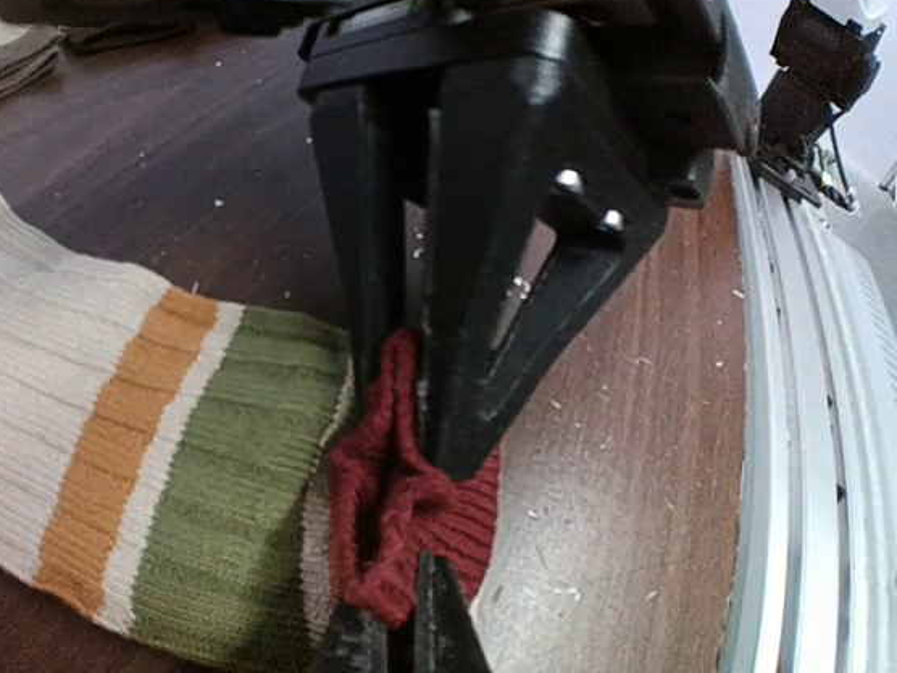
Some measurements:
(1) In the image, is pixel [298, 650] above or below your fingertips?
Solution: below
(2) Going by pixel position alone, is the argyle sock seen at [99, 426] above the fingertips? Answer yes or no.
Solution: yes
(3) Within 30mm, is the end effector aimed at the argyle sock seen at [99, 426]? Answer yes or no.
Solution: no
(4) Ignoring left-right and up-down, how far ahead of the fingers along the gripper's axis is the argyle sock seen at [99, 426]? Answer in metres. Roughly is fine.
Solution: 0.02
